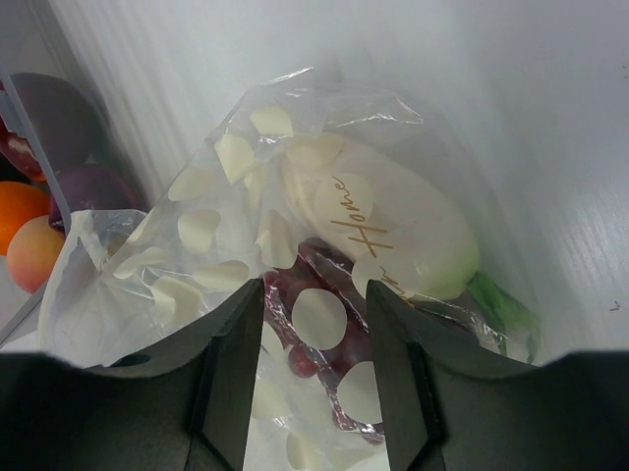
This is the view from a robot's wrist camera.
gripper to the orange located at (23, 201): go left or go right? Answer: Left
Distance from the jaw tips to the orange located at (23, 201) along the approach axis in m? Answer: 0.190 metres
